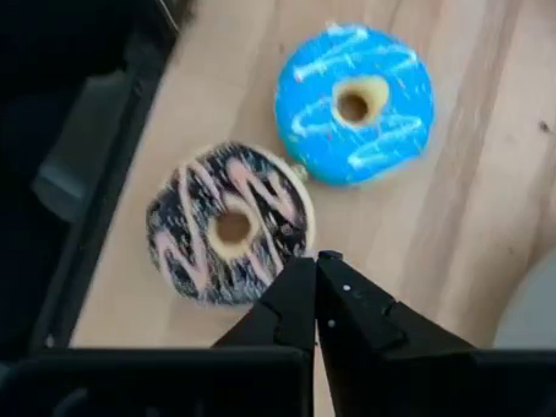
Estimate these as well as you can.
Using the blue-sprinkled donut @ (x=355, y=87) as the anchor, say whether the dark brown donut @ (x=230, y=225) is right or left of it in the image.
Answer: left
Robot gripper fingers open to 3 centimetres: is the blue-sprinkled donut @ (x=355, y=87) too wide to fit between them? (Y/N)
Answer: Y
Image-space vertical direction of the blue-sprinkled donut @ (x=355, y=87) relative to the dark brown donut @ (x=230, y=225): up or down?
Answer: up
